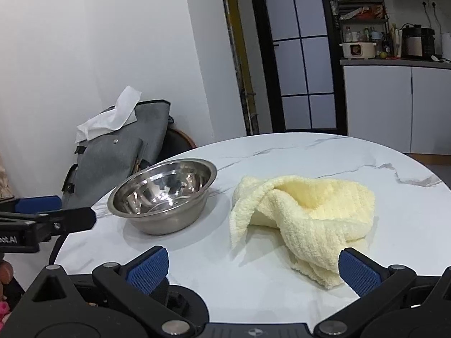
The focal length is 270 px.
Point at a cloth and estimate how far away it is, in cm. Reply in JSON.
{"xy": [111, 120], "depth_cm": 70.7}
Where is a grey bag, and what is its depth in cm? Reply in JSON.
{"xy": [109, 158], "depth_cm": 66.5}
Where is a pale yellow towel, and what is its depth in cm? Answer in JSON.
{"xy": [325, 211], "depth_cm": 28.0}
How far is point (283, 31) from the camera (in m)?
2.077
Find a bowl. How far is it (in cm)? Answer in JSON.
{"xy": [163, 198], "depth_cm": 38.7}
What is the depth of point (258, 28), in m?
2.090
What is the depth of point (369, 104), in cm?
167.8
